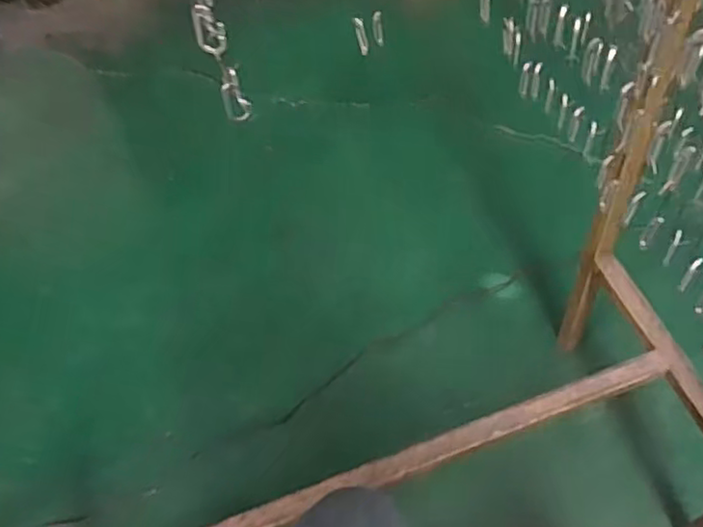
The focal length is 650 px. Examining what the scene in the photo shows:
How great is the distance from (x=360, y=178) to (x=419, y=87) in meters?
0.311

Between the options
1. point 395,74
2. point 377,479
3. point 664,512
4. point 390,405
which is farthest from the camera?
point 395,74

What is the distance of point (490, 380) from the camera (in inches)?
50.00

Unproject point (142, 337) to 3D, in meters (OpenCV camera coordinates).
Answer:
(-0.409, 0.141, 1.316)

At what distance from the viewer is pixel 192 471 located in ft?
3.788

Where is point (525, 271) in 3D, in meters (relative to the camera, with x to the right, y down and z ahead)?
(0.360, 0.013, 1.333)

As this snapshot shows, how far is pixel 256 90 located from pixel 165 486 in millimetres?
1054

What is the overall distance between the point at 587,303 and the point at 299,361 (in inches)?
20.36

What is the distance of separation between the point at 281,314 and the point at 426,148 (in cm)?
78.1

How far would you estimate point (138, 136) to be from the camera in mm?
1813

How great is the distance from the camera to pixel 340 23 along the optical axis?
1.886m

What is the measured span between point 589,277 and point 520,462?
341 millimetres

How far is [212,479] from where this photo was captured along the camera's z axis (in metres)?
1.137

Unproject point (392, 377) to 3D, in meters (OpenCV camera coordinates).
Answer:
(0.080, 0.211, 1.248)

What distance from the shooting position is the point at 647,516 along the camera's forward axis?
3.478 ft

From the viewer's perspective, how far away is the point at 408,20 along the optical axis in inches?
77.39

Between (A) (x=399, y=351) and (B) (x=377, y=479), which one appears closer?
(B) (x=377, y=479)

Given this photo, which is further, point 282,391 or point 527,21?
point 282,391

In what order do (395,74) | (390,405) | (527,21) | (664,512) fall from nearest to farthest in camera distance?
1. (527,21)
2. (664,512)
3. (390,405)
4. (395,74)

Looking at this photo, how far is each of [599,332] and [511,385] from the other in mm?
196

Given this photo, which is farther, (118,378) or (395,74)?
(395,74)

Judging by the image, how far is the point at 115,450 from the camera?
1.207m

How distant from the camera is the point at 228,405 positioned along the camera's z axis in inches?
46.34
